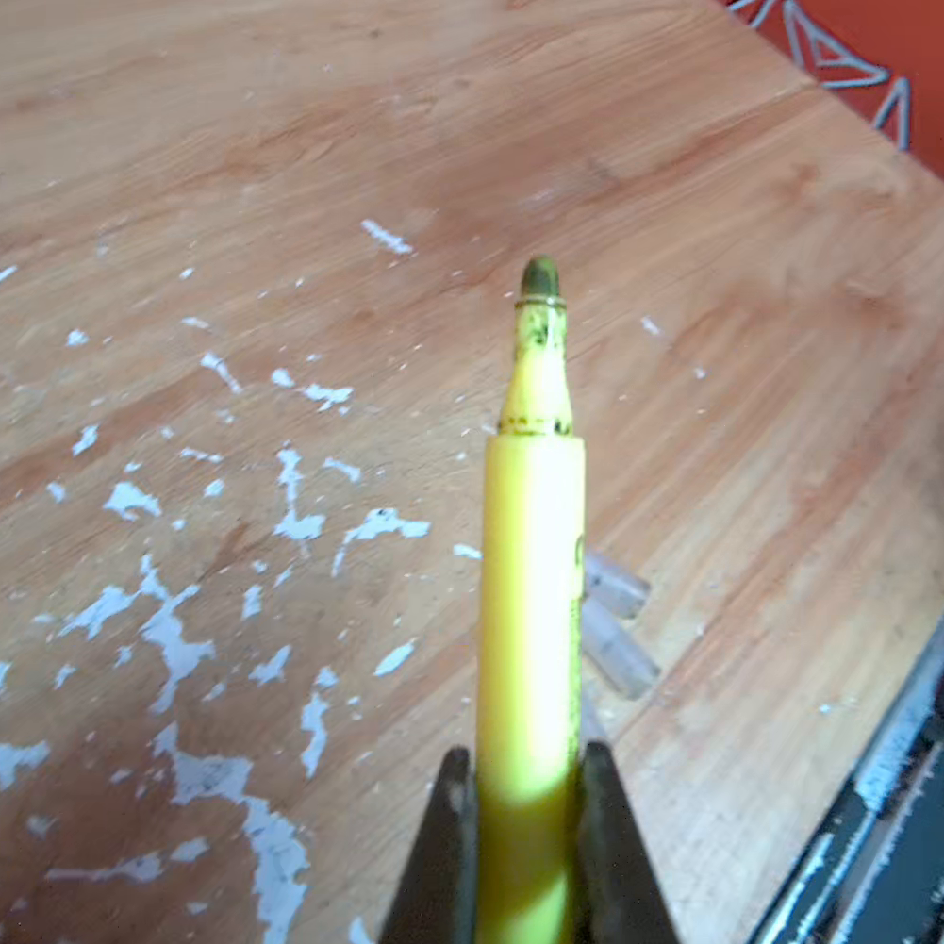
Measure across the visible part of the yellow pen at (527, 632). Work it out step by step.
True span: about 1.2 cm
Edge pixels: (481, 631), (578, 634)
Apparent span = sqrt((578 - 481)^2 + (634 - 631)^2) = 97 px
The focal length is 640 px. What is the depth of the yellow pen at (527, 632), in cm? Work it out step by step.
Depth = focal length * true span / apparent span = 640 * 1.2 / 97 = 7.9 cm
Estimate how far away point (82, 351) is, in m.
0.253
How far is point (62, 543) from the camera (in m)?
0.218
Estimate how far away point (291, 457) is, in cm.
25.1
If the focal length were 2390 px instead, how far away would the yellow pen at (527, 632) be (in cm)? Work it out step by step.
Depth = focal length * true span / apparent span = 2390 * 1.2 / 97 = 29.6 cm
